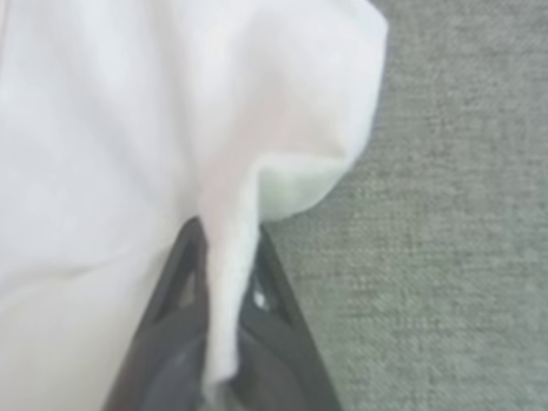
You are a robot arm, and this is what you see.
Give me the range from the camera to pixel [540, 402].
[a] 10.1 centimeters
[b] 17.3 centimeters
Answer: a
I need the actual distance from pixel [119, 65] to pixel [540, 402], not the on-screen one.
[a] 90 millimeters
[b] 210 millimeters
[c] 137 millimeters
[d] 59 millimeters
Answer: a
